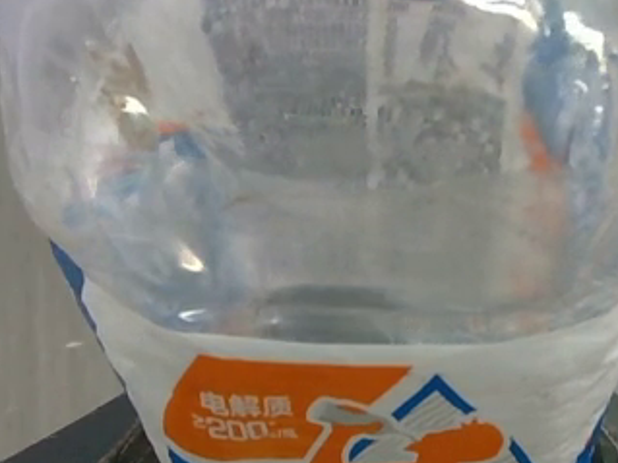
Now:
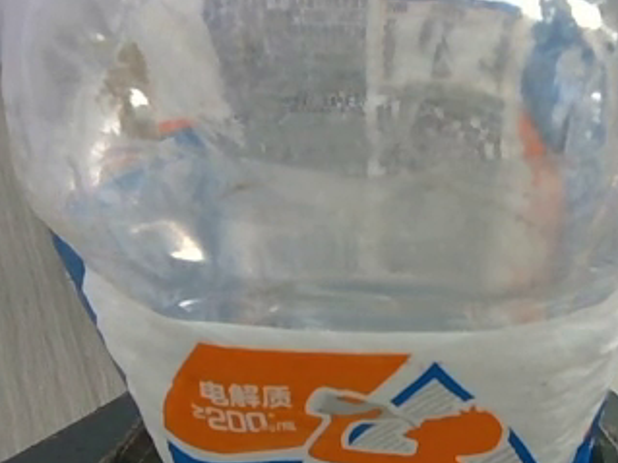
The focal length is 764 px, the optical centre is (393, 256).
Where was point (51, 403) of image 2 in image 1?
hidden
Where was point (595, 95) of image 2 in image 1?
moved
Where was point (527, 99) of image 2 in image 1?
moved
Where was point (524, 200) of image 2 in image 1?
moved
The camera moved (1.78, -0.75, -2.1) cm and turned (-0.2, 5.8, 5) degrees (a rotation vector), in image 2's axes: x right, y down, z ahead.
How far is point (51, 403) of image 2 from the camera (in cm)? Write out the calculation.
Same point in image 1: hidden, so can't triangulate
Estimated depth ~ 47.6 cm
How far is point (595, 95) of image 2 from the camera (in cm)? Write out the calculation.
Same point in image 1: it moved, so can't triangulate
Estimated depth ~ 7.0 cm
